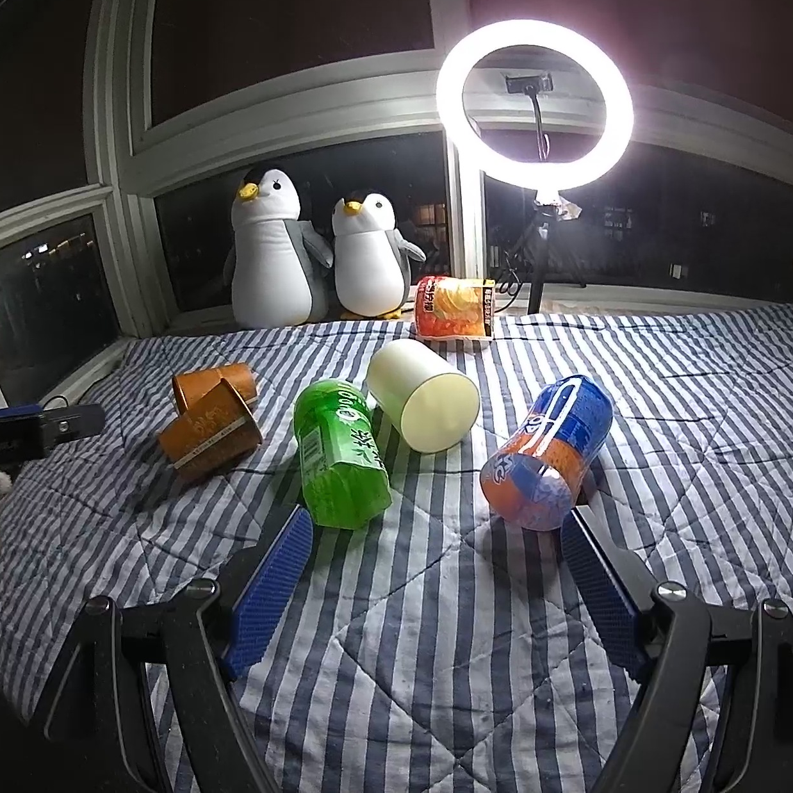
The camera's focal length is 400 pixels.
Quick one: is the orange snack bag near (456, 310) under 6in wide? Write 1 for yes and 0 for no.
1
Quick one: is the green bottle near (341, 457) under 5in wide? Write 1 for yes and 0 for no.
1
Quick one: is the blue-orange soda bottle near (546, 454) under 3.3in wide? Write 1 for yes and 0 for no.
1
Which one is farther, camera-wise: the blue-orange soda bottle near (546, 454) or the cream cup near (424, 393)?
Farther: the cream cup
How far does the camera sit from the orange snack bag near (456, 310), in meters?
I'd estimate 0.482m.
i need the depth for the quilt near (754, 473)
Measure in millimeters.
Its depth is about 271mm.
